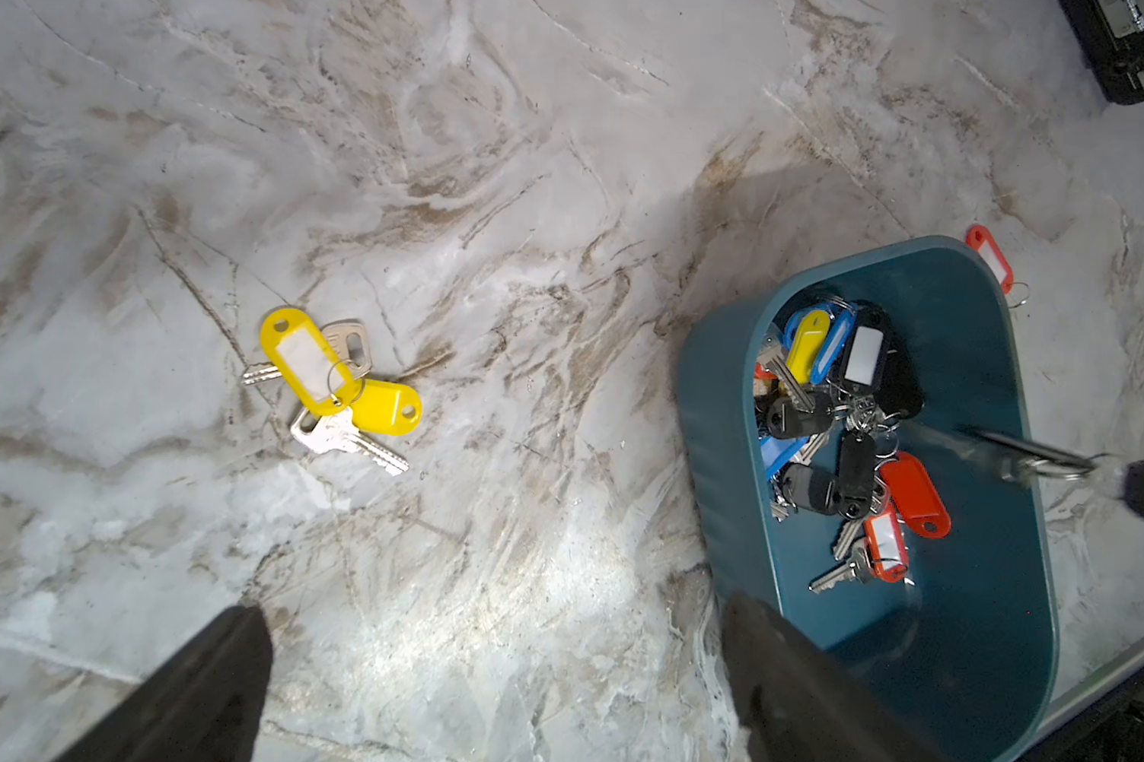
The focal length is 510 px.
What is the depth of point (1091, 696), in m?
0.372
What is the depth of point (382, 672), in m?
0.230
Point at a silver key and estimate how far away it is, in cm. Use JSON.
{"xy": [335, 432], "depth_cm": 22.4}
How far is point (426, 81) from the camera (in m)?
0.238
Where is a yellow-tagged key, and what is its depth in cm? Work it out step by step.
Location: (320, 379)
Edges: (271, 314), (345, 407)
Span in pixels = sqrt((345 - 271)^2 + (407 - 314)^2) = 119 px
True span: about 4.9 cm
Depth = focal length * true span / span in pixels = 510 * 4.9 / 119 = 21.0 cm
